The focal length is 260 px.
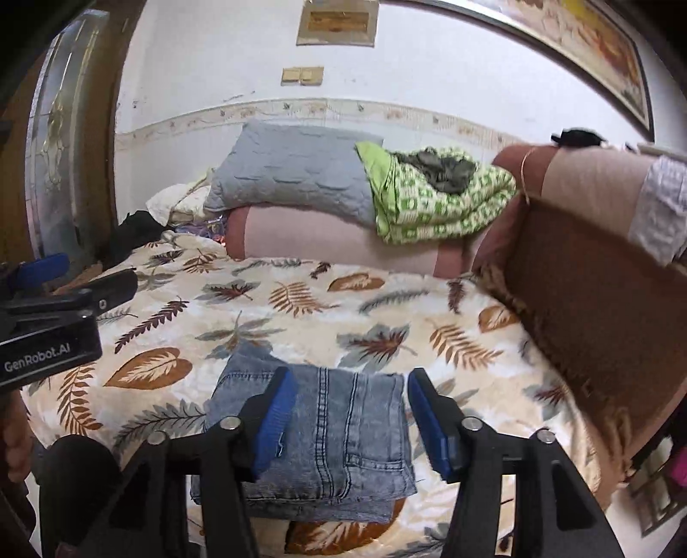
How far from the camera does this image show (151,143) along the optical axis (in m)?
0.878

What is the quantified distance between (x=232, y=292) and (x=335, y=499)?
0.537m

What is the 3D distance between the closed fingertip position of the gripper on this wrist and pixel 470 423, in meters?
0.067

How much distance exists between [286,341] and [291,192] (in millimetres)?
497

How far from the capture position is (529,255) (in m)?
0.680

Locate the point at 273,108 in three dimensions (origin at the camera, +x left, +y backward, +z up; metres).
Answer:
(0.309, -0.842, 0.807)

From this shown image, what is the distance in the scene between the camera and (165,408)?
29.2cm

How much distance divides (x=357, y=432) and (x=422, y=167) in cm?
78.1

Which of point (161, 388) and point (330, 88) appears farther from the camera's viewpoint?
point (330, 88)

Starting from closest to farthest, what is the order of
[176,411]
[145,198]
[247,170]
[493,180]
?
[176,411] → [493,180] → [247,170] → [145,198]

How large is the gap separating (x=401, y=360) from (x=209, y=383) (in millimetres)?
330

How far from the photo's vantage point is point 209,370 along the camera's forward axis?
0.383m

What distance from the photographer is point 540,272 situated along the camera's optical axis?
0.616 metres

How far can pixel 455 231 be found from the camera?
734 millimetres

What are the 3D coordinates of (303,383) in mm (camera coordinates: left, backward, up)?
(56, -315, -100)

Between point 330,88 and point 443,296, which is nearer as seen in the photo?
point 443,296

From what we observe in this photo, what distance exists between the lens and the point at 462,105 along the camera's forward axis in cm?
79.0

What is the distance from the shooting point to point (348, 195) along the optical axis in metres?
0.740

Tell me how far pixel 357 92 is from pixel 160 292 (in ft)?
3.268

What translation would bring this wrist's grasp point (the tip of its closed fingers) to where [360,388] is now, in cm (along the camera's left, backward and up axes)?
(-1.4, -19.7, -7.3)

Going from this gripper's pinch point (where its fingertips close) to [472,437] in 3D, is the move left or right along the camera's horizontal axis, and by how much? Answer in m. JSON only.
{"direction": "right", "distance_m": 0.038}

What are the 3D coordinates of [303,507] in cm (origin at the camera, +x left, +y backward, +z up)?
(4.7, -21.1, -21.4)

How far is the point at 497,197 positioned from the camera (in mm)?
691

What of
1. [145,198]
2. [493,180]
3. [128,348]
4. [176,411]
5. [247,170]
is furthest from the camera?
[145,198]

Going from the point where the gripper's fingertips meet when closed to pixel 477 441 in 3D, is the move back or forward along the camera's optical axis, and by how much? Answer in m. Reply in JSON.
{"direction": "back", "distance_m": 0.062}

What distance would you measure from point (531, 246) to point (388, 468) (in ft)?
2.516

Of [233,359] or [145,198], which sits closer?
[233,359]
